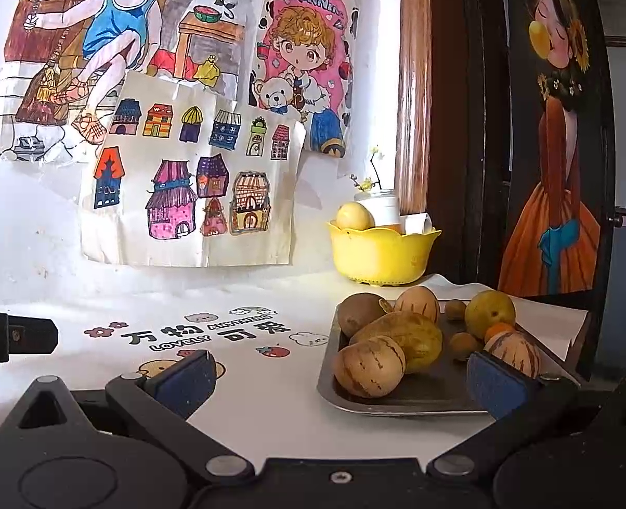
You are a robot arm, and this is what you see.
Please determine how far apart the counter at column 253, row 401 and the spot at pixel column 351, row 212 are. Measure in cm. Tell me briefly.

Best guess: 42.7 cm.

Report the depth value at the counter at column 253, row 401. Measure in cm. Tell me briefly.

That's 25.2 cm.

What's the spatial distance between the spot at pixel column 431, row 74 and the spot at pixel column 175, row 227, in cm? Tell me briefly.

Estimated: 59.5 cm.

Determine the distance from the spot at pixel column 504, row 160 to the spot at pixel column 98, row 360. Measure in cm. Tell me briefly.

The distance is about 100.1 cm.

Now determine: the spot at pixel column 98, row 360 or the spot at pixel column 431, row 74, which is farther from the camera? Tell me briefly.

My answer is the spot at pixel column 431, row 74.

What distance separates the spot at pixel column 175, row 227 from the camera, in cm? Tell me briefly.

It's 53.6 cm away.

